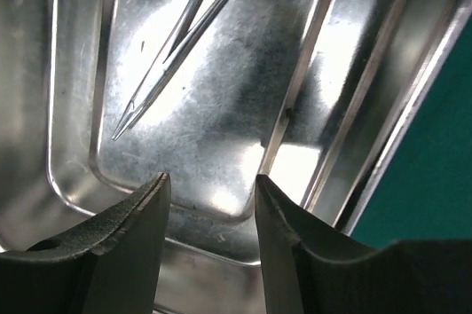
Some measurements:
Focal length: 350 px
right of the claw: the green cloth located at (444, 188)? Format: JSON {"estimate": true}
